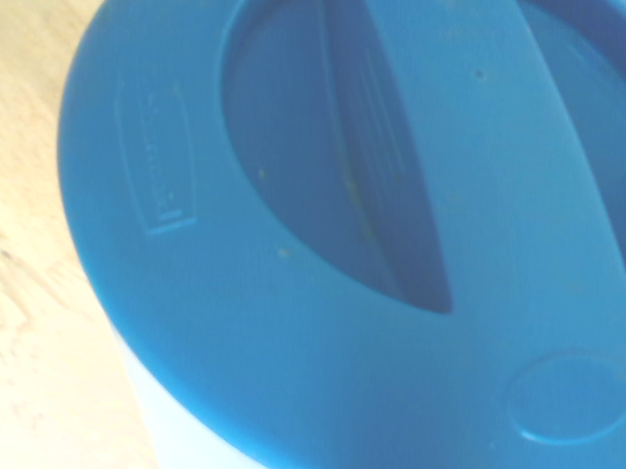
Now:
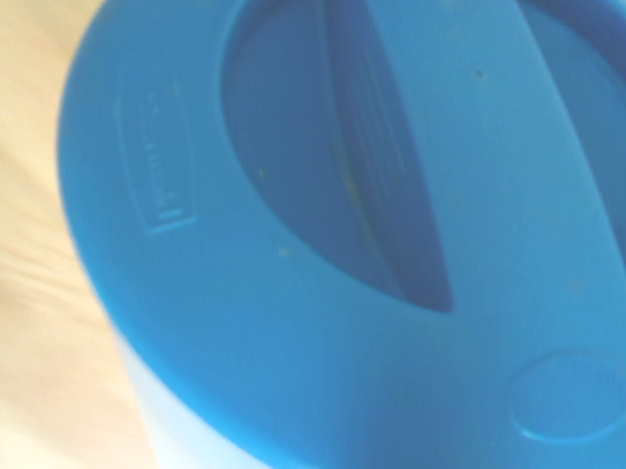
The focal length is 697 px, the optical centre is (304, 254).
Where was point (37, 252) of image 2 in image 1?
out of view
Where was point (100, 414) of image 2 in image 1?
[11, 423]
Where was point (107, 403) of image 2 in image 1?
[19, 412]
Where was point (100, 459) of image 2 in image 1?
out of view
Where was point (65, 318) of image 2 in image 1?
out of view
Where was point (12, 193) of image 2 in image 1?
out of view
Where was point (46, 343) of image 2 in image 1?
out of view
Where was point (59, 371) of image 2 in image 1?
out of view
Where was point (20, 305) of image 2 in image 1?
out of view
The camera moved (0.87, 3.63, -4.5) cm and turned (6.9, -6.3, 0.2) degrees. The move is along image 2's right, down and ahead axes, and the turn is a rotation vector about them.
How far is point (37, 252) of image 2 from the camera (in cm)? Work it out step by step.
Match in image 1: out of view, so can't triangulate
Depth ≈ 37.3 cm
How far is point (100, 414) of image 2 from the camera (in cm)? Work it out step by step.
Match in image 1: (11, 423)
Lens distortion: small
Without the rotation = (11, 423) rotated by (-6.9, 6.3, -0.2) degrees = (89, 507)
Shift in y = 507 - 414 = 93 px
Pixels from centre = 507 - 254 = 253 px
Depth = (focal length * move down - pixels from centre * move ahead) / shift = (697 * 3.63 - 253 * (-4.5)) / 93 = (2530.11 - (-1138.5)) / 93 = 3668.61 / 93 = 39.4 cm
